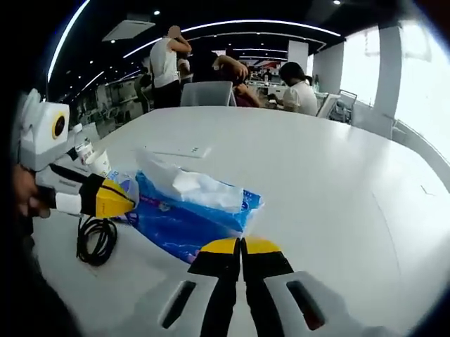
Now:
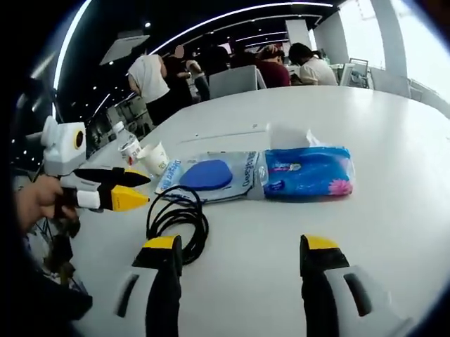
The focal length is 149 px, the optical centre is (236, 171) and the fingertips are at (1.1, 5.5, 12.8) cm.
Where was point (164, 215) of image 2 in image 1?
[90, 222]
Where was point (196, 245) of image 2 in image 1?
[104, 253]
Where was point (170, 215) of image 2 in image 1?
[94, 222]
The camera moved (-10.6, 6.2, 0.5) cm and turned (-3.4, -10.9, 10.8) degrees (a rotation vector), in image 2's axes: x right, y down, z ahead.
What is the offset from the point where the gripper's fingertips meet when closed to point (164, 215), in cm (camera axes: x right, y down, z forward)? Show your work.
In image 1: (90, 222)
Lens distortion: too large to triangulate
Depth ≈ 23.2 cm
Right of the camera ≈ -12.7 cm
Down from the camera ≈ 7.9 cm
From the fingertips = (right, down, depth) − fingertips = (-12.7, 7.9, 23.2) − (1.1, 5.5, 12.8) = (-13.8, 2.4, 10.4) cm
Between the fingers? no
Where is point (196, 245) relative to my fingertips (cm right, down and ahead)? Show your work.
In image 1: (104, 253)
Lens distortion: too large to triangulate
Depth ≈ 18.4 cm
Right of the camera ≈ -5.6 cm
Down from the camera ≈ 10.4 cm
From the fingertips = (right, down, depth) − fingertips = (-5.6, 10.4, 18.4) − (1.1, 5.5, 12.8) = (-6.7, 4.9, 5.6) cm
Between the fingers? no
